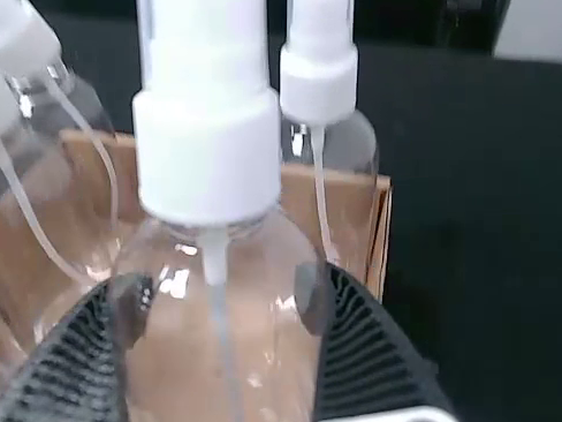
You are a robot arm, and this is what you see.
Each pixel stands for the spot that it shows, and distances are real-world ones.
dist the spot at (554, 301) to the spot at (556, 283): 10 millimeters
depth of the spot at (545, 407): 195 millimeters
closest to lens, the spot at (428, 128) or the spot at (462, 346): The spot at (462, 346)
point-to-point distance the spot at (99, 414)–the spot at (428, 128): 253 millimeters
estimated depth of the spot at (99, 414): 83 millimeters
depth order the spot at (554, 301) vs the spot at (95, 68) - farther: The spot at (95, 68)
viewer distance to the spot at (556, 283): 229 millimeters
